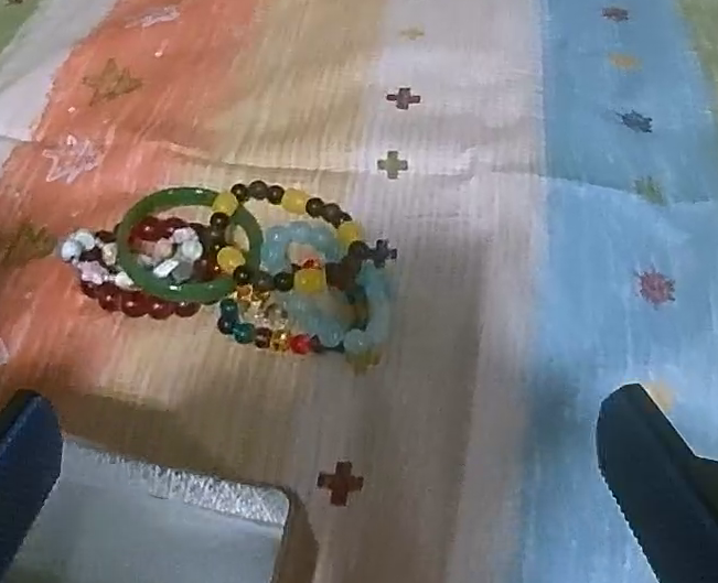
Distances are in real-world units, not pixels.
Between pixel column 270, row 153 and pixel column 496, row 158, what's the distance?
Looks like 124 millimetres.
Between pixel column 501, row 212 and pixel column 547, row 419, what's the distance?
Looks like 111 millimetres.
Between pixel column 289, row 200 and pixel column 42, row 143, what's the distance?
Looks like 165 millimetres.
distance from camera to pixel column 298, row 408?
Roughly 293 millimetres from the viewpoint.
Camera-to-pixel column 289, row 200 range?
Looks like 348 millimetres.
